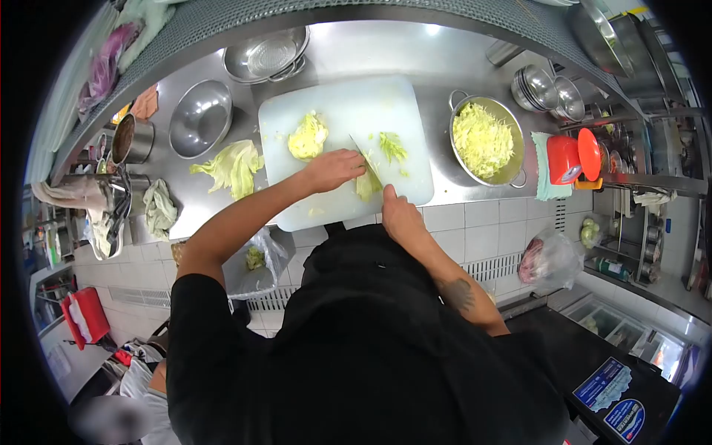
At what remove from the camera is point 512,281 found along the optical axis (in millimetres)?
1635

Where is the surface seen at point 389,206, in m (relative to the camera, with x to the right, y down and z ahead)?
(0.031, -0.042, 0.447)

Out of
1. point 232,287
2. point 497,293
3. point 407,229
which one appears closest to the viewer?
point 407,229

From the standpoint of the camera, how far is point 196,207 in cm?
51.2

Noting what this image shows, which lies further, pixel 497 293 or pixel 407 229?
pixel 497 293

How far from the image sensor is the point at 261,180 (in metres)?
0.520

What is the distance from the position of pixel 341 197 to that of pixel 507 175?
467 millimetres

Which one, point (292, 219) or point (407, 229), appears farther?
point (292, 219)

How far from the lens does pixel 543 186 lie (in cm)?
61.0

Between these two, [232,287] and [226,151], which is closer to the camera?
[226,151]

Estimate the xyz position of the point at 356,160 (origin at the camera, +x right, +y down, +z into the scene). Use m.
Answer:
(-0.037, -0.140, 0.458)

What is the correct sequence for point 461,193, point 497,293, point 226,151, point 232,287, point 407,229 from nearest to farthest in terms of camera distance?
point 407,229, point 226,151, point 461,193, point 232,287, point 497,293

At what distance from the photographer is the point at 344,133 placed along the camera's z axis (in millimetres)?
499

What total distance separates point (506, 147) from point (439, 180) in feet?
0.678

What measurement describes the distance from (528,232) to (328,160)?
1.768 m

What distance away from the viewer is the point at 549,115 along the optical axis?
0.584m

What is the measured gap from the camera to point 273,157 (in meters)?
0.490

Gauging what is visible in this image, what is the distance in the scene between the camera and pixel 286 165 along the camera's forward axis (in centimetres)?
49.9

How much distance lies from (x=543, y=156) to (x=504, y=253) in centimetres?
118.8

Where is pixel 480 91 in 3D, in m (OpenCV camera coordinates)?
(0.336, -0.432, 0.574)

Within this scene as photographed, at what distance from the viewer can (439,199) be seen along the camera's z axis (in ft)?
1.910

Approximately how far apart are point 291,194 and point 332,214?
0.465 ft

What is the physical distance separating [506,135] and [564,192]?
40.9cm
